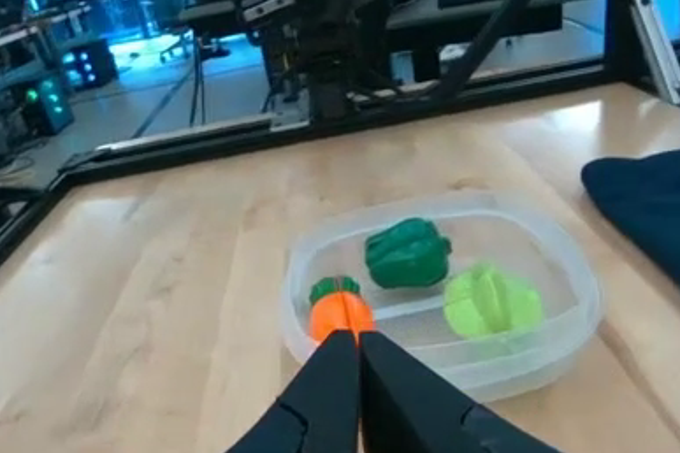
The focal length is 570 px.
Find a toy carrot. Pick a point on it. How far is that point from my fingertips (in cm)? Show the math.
Where the fingertips would meet: pixel (359, 361), depth ≈ 11.0 cm
Toy carrot: pixel (340, 309), depth ≈ 32.9 cm
Ahead = object depth - fingertip depth = 32.9 - 11.0 = 21.9 cm
Right of the fingertips ≈ 0.9 cm
Down from the fingertips ≈ 0.9 cm
Straight-line distance = sqrt(ahead^2 + right^2 + down^2) = sqrt(21.9^2 + 0.9^2 + 0.9^2) = 21.9 cm
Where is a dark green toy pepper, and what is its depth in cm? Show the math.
Pixel: (410, 248)
Opposite edges: (366, 252), (448, 252)
Apparent size = 448 - 366 = 82 px
True size ≈ 5.5 cm
Depth = focal length * true size / apparent size = 570 * 5.5 / 82 = 38.2 cm
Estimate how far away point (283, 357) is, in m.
0.368
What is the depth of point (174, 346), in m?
0.403
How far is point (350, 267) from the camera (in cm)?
44.2
